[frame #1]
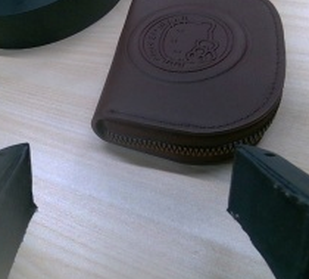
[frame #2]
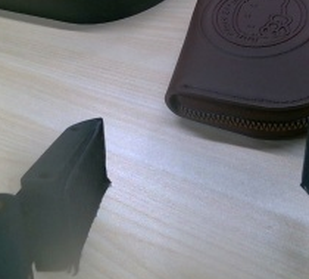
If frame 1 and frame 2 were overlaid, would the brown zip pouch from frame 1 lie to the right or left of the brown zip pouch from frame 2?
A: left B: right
A: left
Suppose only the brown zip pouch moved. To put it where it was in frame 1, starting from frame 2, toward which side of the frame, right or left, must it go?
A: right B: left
B: left
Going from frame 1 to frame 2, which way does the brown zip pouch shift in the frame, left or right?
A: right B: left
A: right
